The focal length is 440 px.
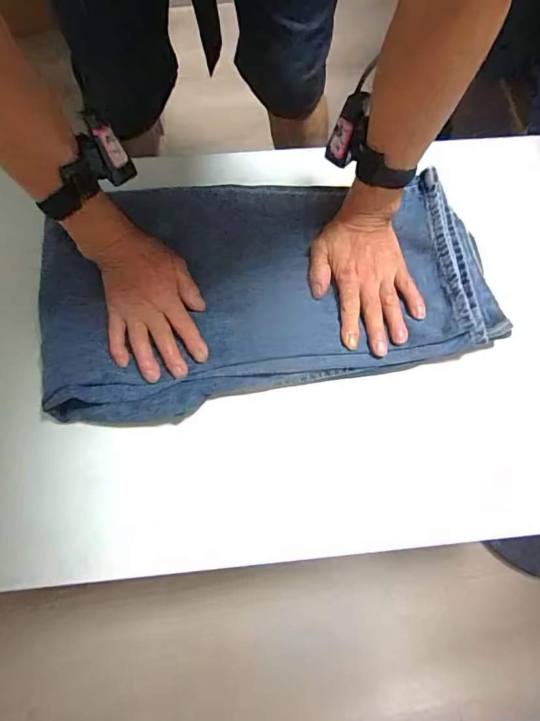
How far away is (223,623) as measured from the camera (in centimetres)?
101.9

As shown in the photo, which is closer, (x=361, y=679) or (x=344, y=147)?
(x=344, y=147)

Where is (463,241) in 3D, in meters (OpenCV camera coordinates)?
(0.215, -0.133, 0.491)

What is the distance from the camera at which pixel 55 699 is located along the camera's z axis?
866 mm

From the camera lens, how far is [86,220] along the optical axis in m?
0.464

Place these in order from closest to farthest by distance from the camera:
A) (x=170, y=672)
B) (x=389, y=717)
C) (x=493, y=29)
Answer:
1. (x=493, y=29)
2. (x=389, y=717)
3. (x=170, y=672)

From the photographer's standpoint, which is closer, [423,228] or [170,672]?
[423,228]

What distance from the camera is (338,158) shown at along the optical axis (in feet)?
1.591

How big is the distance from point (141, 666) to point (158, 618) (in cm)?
9.4

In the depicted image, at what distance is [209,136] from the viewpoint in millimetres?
1036

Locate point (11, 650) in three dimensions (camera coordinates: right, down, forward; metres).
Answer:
(-0.521, 0.585, 0.890)

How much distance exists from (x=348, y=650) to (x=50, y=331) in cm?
87.0

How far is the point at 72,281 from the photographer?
1.616 feet

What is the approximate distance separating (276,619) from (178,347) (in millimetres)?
806

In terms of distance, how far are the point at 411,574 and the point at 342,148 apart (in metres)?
0.841

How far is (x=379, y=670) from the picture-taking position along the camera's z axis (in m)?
0.863

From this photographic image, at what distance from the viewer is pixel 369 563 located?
989 millimetres

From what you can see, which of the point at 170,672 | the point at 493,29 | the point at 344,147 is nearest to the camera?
the point at 493,29

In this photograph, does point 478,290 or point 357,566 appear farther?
point 357,566

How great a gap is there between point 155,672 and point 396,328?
928mm

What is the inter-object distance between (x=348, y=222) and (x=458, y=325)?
0.164 meters

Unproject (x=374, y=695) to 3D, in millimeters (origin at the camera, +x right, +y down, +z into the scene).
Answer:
(200, 640, 843)

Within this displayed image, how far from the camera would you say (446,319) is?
47.7 centimetres
